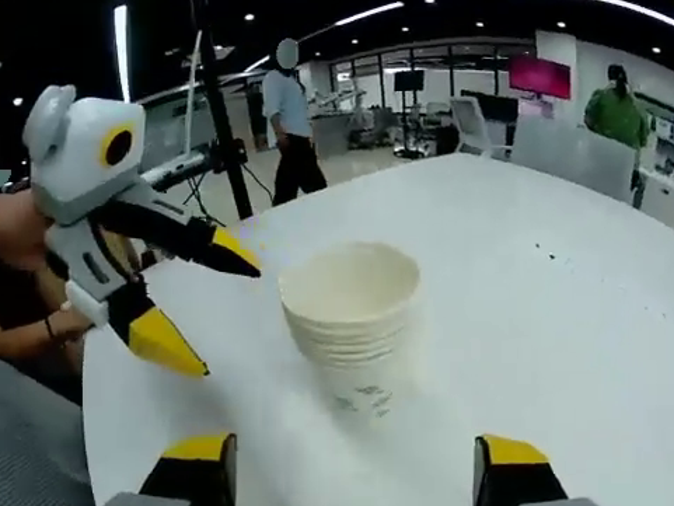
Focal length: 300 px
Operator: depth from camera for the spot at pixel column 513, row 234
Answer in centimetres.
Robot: It's roughly 41.3 cm from the lens.
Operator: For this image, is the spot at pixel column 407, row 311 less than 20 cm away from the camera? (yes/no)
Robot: Yes
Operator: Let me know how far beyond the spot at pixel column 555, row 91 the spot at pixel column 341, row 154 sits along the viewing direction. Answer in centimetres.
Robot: Looks like 301.0 cm.
